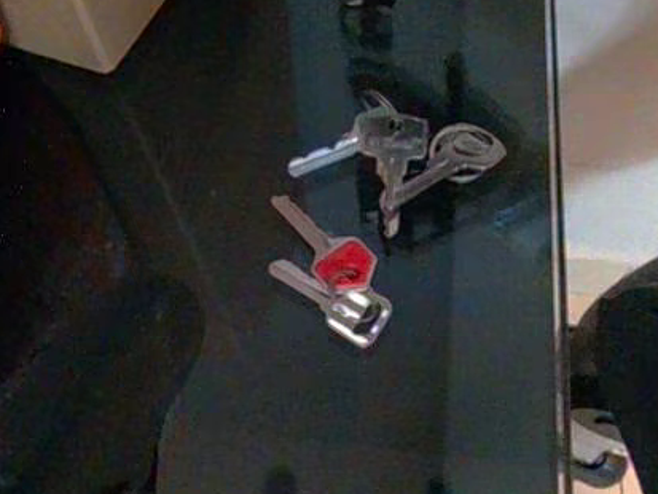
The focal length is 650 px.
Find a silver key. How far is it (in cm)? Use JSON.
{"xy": [357, 316], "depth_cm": 22.6}
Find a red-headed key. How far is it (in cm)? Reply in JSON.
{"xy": [344, 263], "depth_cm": 23.4}
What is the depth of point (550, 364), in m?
0.224
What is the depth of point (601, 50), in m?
0.548
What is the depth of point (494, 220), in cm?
24.4
